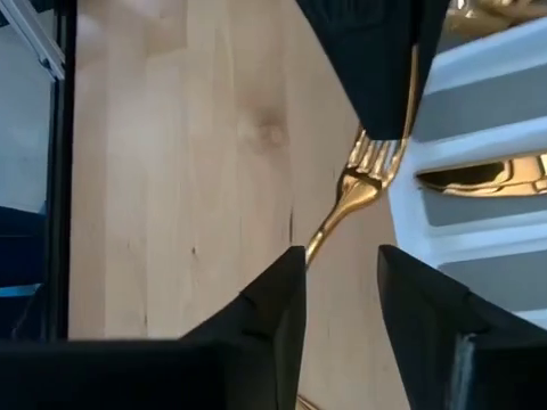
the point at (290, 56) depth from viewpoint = 304 mm
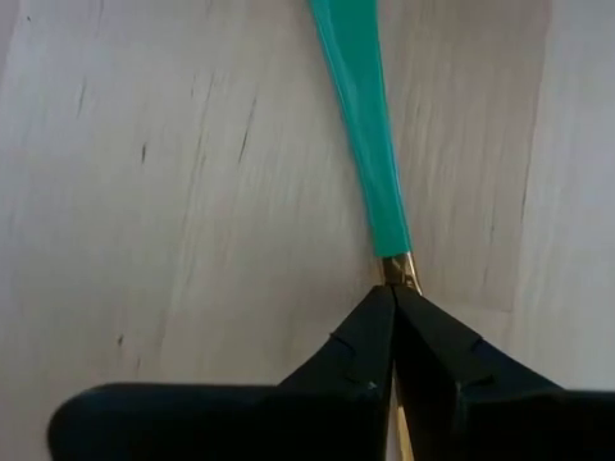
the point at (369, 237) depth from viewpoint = 104 mm
